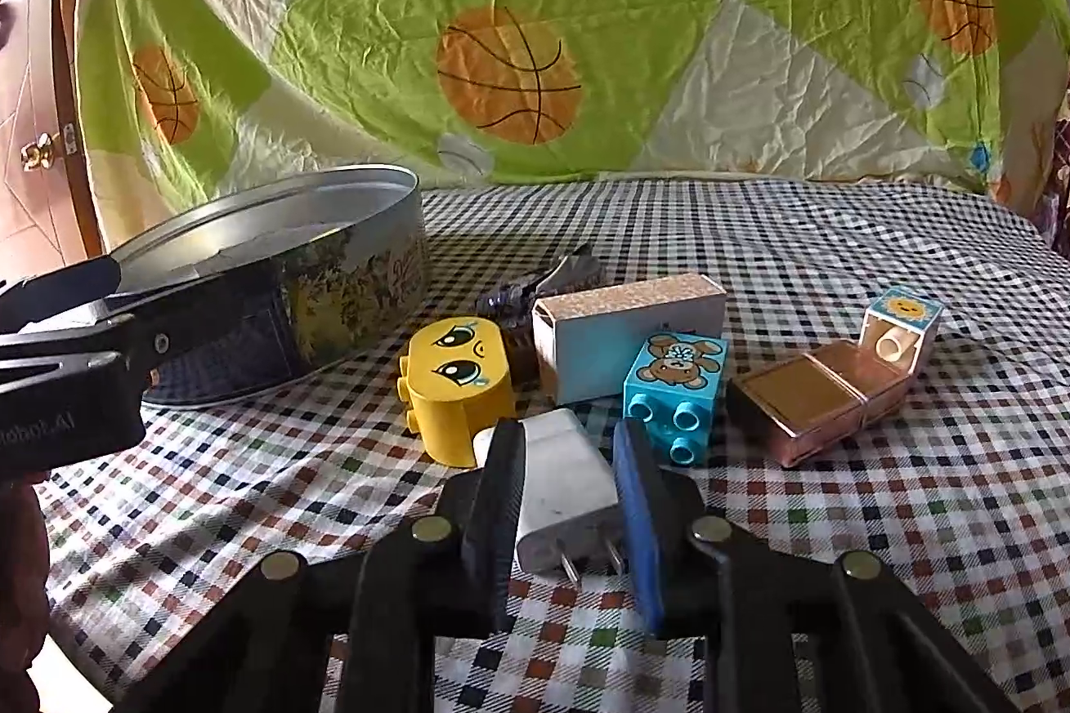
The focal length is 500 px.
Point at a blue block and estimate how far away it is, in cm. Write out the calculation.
Location: (670, 387)
Endpoints: (624, 387), (714, 405)
Span in the image = sqrt((714 - 624)^2 + (405 - 387)^2) = 92 px
True span ≈ 3.1 cm
Depth = focal length * true span / span in the image = 500 * 3.1 / 92 = 16.8 cm
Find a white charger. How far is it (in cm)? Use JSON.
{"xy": [570, 519], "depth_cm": 13.0}
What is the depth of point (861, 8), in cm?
41.9
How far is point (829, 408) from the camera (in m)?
0.165
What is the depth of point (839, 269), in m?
0.318
